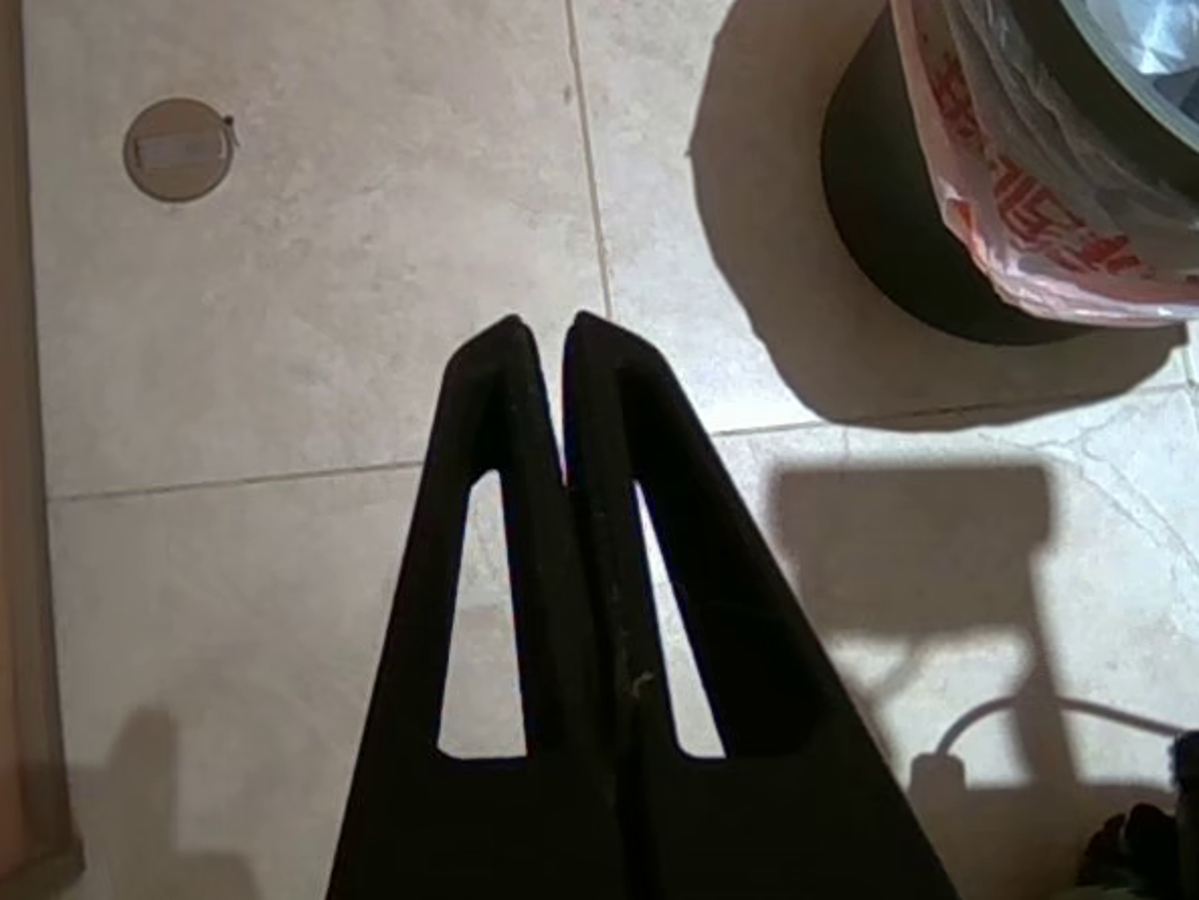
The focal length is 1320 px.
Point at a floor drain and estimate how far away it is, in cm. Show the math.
Pixel: (180, 142)
Endpoints: (124, 150), (233, 150)
Size in the image = 233 − 124 = 109 px
Actual size ≈ 6.0 cm
Depth = focal length × actual size / size in the image = 1320 × 6.0 / 109 = 72.7 cm
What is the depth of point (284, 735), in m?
0.67
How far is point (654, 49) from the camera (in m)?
0.73
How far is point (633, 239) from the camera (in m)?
0.71
